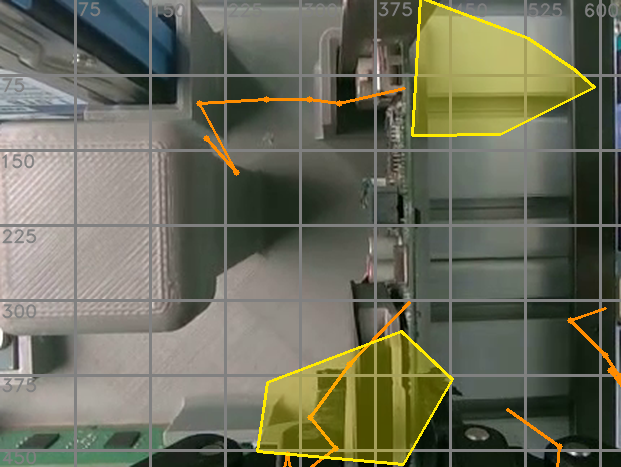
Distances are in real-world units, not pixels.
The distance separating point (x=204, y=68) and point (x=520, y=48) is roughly 0.121 metres.
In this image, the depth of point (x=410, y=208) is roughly 0.136 metres.
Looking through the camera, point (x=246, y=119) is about 0.216 metres away.
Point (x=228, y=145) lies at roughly 0.217 metres from the camera.
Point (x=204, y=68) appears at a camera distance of 0.189 metres.
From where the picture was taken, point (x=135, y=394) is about 0.223 metres away.
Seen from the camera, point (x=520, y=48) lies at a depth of 0.214 metres.
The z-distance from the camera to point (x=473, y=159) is 0.217 metres.
